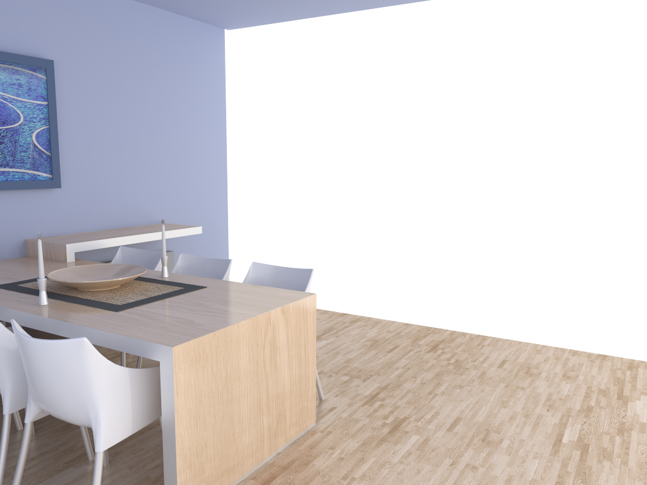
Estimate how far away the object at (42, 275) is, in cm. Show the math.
Edges: (39, 231), (42, 305)
Actual size: about 34.4 cm
Size in the image = sqrt((42 - 39)^2 + (305 - 231)^2) = 74 px
Focal length: about 560 px
Distance = focal length * actual size / size in the image = 560 * 34.4 / 74 = 260.3 cm
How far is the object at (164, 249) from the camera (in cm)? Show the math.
Edges: (163, 218), (165, 277)
Actual size: about 34.3 cm
Size in the image = sqrt((165 - 163)^2 + (277 - 218)^2) = 59 px
Distance = focal length * actual size / size in the image = 560 * 34.3 / 59 = 325.6 cm
